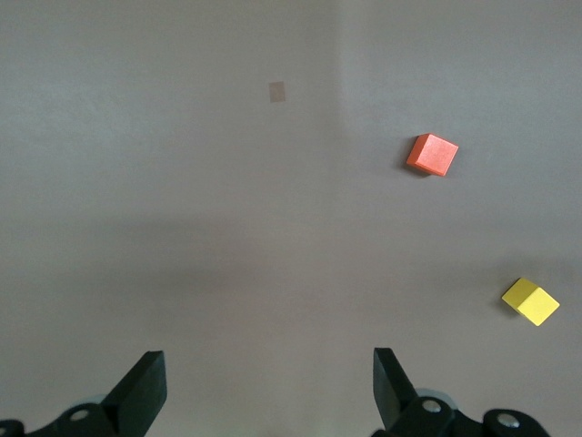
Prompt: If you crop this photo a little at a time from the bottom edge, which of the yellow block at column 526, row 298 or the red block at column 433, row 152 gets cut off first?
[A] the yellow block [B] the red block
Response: [A]

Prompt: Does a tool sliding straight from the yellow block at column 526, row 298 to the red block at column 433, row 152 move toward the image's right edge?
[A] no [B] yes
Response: [A]

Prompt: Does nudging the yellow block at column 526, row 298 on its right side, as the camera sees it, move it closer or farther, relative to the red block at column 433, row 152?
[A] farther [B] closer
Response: [B]

